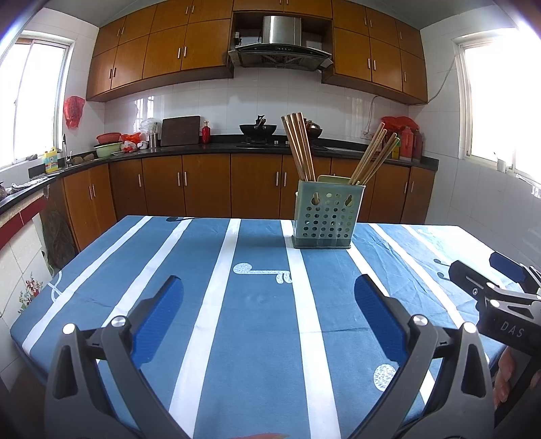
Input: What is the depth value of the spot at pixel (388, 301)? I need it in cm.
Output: It's 8.0 centimetres away.
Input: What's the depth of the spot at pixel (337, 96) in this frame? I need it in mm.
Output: The spot at pixel (337, 96) sits about 1811 millimetres away.
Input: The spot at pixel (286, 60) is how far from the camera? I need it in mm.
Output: The spot at pixel (286, 60) sits about 1474 millimetres away.
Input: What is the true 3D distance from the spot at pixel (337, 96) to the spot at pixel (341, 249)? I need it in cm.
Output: Estimated: 201.6 centimetres.
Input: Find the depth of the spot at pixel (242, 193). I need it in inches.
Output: Around 62.3 inches.
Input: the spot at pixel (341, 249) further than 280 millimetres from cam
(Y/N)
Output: Y
